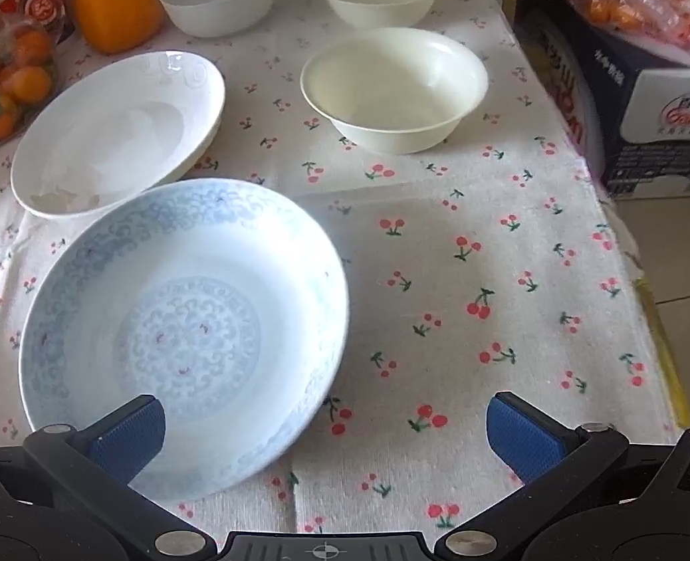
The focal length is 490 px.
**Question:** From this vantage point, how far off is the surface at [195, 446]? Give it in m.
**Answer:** Roughly 0.211 m from the viewpoint.

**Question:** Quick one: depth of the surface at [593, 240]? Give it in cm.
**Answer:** It's 25.2 cm away.

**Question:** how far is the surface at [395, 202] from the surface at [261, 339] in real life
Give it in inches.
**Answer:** I'd say 4.3 in.

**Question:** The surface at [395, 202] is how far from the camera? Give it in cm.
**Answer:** Close to 28.1 cm.

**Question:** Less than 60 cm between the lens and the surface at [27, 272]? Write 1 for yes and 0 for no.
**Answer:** 1

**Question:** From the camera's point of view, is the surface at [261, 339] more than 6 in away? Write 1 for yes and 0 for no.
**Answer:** 1

